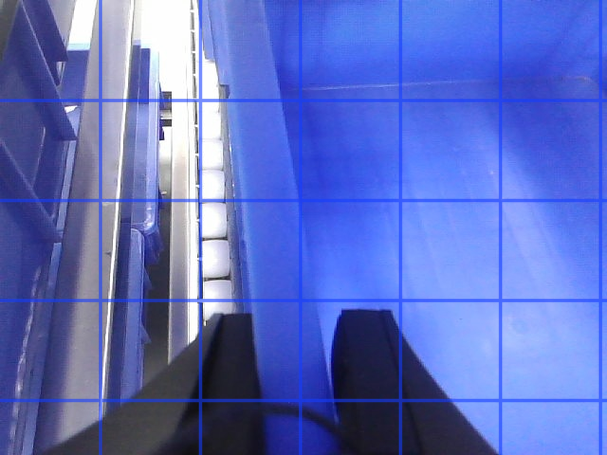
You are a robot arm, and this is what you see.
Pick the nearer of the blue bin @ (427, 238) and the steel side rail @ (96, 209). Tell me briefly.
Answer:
The blue bin, I think.
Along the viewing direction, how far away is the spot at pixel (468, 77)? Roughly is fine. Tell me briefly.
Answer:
It's about 37 cm away.
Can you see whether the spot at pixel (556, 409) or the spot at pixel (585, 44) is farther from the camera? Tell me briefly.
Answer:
The spot at pixel (585, 44) is deeper.
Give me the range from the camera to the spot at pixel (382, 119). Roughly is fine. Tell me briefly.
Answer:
It's about 35 cm away.
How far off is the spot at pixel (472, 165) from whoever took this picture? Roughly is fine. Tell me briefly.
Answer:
Roughly 34 cm.
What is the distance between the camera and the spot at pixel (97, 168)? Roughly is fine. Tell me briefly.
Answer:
Maybe 39 cm.
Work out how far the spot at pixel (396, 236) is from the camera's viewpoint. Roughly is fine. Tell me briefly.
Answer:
It's about 30 cm away.
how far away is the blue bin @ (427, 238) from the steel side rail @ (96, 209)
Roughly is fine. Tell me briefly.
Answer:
25 cm
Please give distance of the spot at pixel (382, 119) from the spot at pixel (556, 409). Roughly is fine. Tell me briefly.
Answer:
Around 22 cm, point to point.
